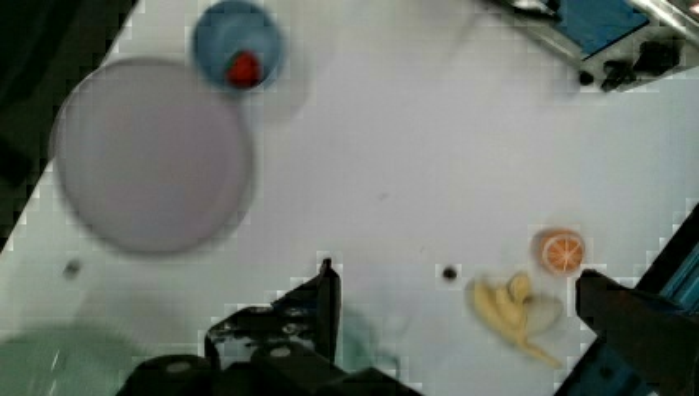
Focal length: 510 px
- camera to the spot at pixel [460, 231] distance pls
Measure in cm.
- 59.9 cm
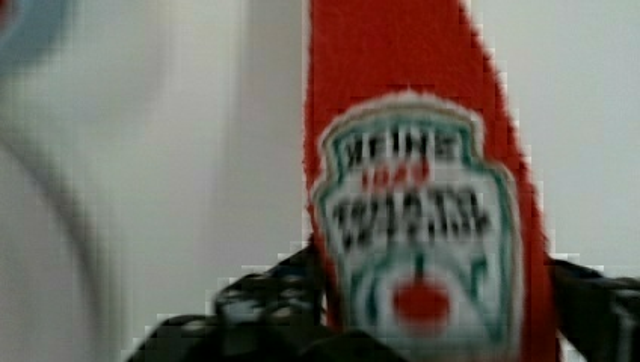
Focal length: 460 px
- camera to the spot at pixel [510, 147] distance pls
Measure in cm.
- 13.0 cm
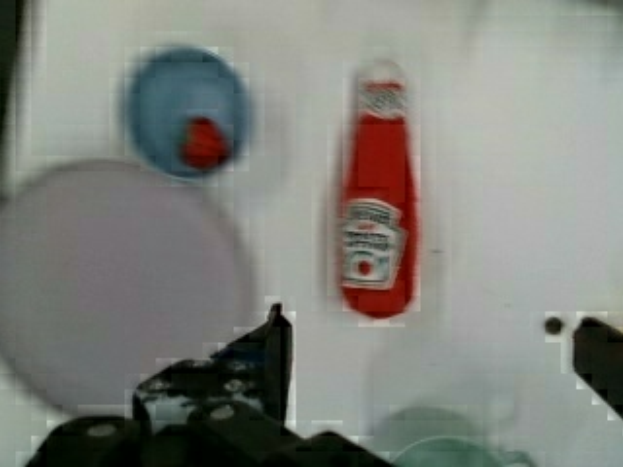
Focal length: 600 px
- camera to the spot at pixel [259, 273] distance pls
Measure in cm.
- 55.1 cm
